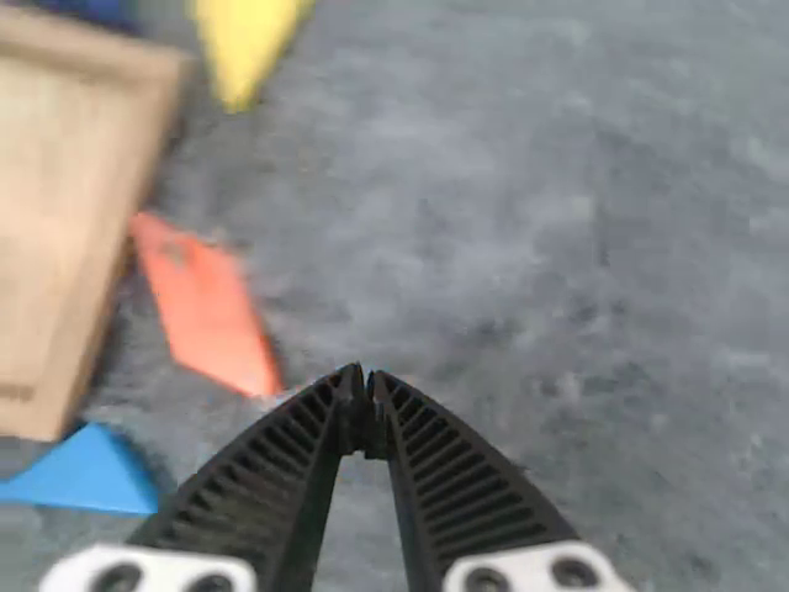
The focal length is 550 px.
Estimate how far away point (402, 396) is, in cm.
12.1
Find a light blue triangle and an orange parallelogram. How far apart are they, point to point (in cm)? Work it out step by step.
Light blue triangle: pixel (85, 471), depth ≈ 15.6 cm
Orange parallelogram: pixel (204, 307), depth ≈ 16.5 cm
Difference across the image ≈ 5.4 cm
Depth difference = 16.5 - 15.6 = 0.9 cm
Distance = sqrt(difference across the image^2 + depth difference^2) = sqrt(5.4^2 + 0.9^2) = 5.5 cm
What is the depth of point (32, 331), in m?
0.166
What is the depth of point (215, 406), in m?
0.170
